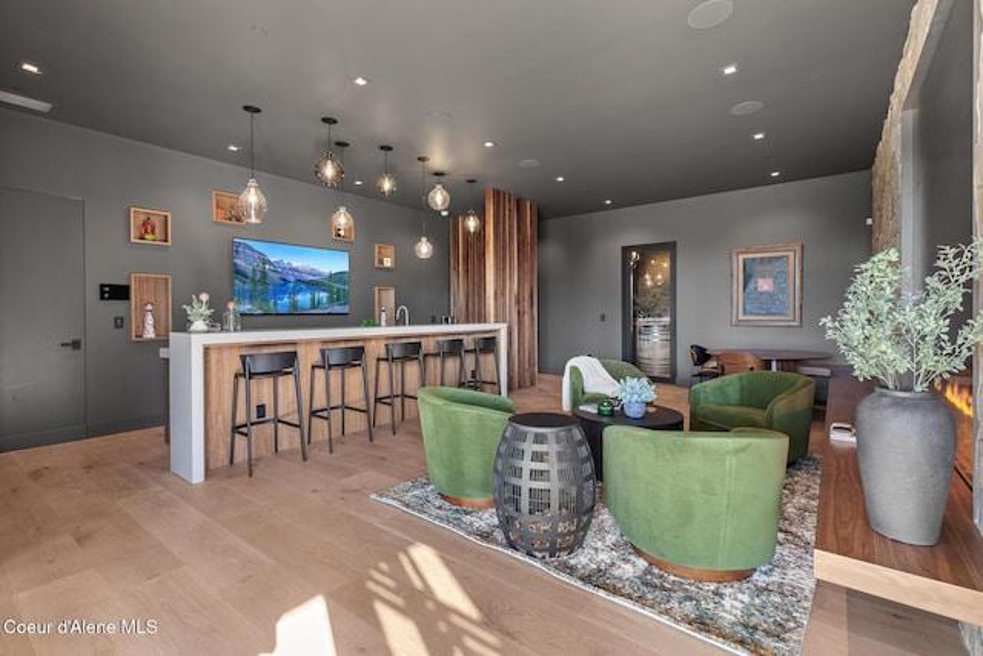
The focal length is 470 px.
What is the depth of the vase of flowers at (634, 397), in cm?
341.5
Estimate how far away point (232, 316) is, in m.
4.547
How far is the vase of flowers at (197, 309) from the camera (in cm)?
419.5
